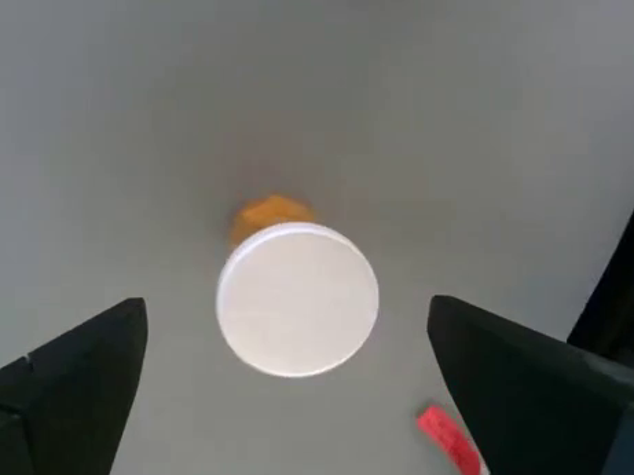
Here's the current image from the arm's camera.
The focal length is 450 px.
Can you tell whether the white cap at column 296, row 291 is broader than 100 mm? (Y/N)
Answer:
N
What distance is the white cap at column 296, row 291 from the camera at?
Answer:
It's roughly 12.7 cm from the lens.
